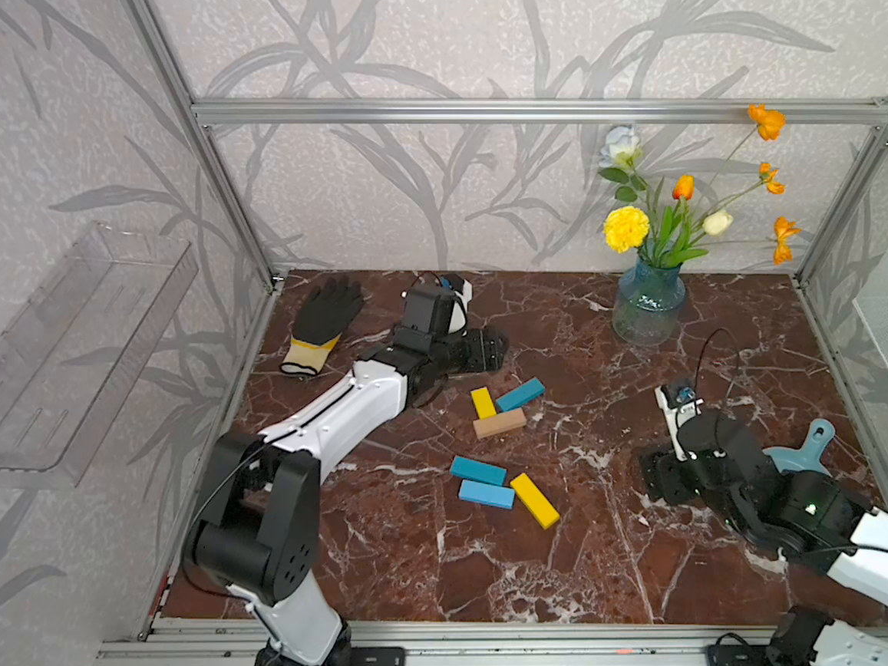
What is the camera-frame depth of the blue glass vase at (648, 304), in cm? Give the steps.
Real span ≈ 11.2 cm
Edge pixels: (617, 298), (678, 311)
Span in the image = √((678 - 617)² + (311 - 298)²) = 62 px
Focal length ≈ 570 px
Distance from the camera = focal length × real span / span in the image = 570 × 11.2 / 62 = 103.0 cm
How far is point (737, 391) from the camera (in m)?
1.051
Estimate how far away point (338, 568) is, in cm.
84.8
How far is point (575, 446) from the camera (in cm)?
97.4
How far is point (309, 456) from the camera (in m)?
0.482
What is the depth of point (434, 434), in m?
0.990
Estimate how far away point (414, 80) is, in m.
0.941
